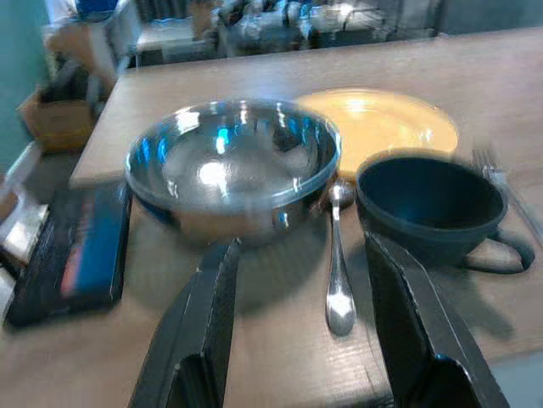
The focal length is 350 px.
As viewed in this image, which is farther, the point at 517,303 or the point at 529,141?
the point at 529,141

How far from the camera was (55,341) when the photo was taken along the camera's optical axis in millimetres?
239

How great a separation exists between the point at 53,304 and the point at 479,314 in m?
0.302

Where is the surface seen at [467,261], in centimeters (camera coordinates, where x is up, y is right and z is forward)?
(-4.3, 14.2, 25.3)

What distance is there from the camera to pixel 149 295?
26.7 centimetres

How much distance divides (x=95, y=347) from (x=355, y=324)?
0.178m

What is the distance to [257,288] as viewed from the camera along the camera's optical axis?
0.866 ft

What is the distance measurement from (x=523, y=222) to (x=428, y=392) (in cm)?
29.6

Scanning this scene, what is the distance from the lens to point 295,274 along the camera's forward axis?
27.2 cm

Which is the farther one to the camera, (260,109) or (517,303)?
(260,109)

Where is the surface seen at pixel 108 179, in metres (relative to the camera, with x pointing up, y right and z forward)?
(0.024, -0.179, 0.373)

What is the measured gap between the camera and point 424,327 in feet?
0.222

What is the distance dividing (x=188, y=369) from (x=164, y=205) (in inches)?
7.44

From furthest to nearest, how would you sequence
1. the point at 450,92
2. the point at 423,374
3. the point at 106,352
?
the point at 450,92 → the point at 106,352 → the point at 423,374

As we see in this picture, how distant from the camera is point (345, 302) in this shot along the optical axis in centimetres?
24.5

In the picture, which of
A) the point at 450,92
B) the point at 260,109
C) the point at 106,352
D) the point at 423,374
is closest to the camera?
the point at 423,374

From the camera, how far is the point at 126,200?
13.58 inches

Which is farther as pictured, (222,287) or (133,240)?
(133,240)

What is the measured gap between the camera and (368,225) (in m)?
0.246

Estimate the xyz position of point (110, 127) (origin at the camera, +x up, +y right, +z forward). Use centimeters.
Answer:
(10.9, -23.8, 50.4)

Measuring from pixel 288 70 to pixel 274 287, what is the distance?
50.4cm

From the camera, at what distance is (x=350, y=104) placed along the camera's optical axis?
47.8 cm

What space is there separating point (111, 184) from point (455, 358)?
369 mm
